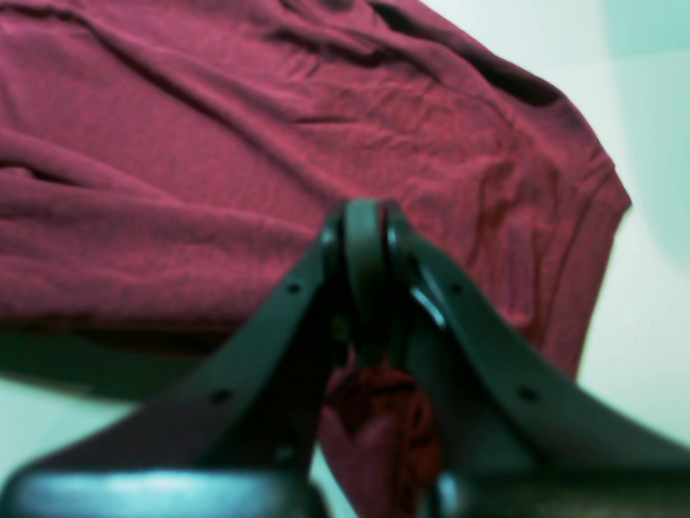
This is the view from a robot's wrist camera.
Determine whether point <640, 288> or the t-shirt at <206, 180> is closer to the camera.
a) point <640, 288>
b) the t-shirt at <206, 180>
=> a
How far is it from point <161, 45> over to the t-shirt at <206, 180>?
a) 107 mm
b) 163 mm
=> a
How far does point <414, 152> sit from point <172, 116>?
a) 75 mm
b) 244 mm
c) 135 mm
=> c
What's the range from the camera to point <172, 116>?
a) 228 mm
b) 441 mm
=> a
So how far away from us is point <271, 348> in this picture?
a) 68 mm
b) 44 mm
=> a
